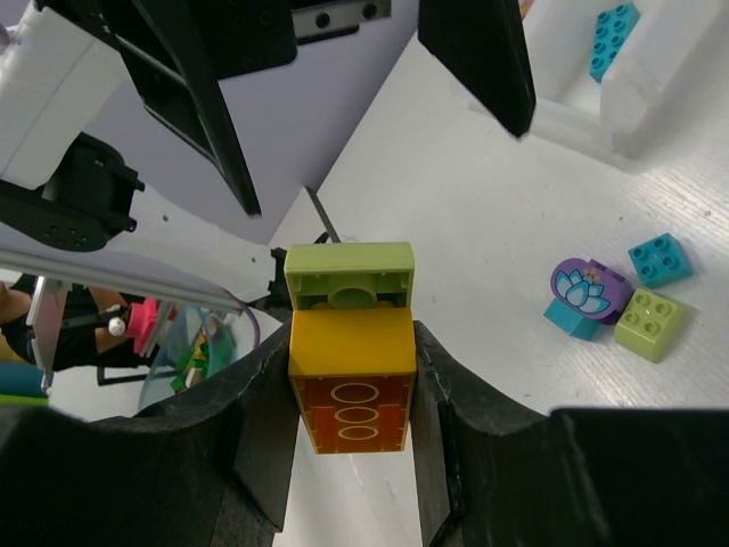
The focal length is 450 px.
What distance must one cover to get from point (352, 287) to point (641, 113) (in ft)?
1.25

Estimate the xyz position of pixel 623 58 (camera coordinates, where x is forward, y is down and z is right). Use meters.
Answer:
(0.336, -0.162, 0.191)

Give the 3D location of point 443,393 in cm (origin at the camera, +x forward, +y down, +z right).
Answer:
(8.4, 2.3, 1.3)

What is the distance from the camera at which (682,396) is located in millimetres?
320

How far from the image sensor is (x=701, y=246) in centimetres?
33.4

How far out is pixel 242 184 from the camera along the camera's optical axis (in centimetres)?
12.1

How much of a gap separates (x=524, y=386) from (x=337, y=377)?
13.88 inches

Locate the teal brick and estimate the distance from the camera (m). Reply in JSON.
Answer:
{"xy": [609, 34], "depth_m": 0.412}

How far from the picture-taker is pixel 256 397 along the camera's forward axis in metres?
0.09

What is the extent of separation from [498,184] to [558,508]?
501 mm

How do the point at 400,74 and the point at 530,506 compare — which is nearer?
the point at 530,506

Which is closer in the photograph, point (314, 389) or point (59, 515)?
point (59, 515)

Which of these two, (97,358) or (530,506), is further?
(97,358)

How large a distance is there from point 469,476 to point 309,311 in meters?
0.08

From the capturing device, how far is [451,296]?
20.38 inches

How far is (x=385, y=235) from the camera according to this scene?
0.65 metres

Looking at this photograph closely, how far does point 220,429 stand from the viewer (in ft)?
0.22

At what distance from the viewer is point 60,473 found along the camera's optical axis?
3.7cm
